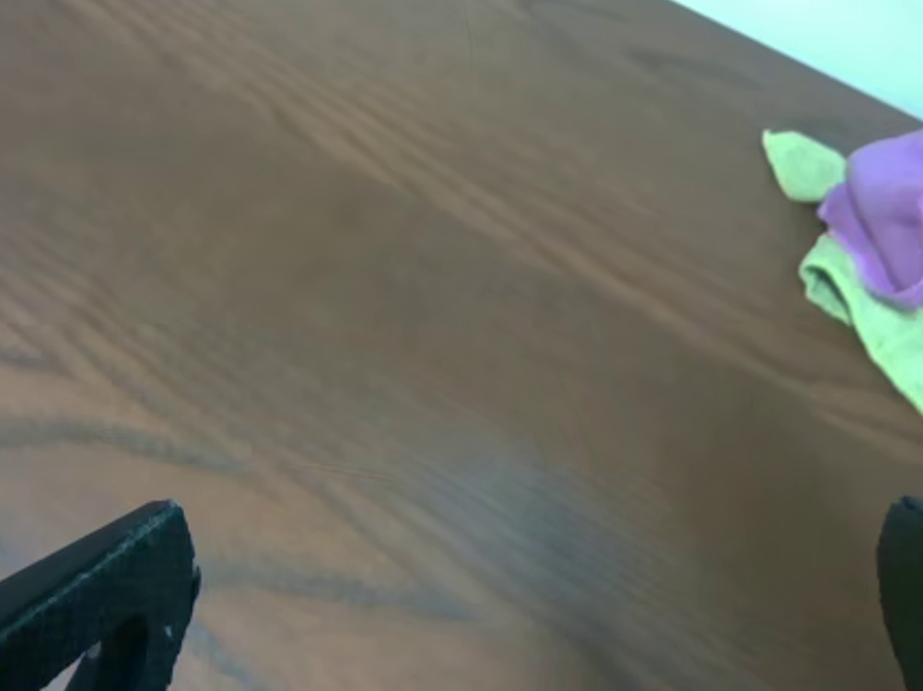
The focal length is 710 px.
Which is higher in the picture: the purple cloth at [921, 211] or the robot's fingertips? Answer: the purple cloth at [921, 211]
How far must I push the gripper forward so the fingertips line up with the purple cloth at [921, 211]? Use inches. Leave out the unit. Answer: 11.6
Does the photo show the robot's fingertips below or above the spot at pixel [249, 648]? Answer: above
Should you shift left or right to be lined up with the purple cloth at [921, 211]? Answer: right
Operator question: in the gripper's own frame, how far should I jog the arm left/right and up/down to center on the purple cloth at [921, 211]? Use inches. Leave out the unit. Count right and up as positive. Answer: 8.4, -1.8
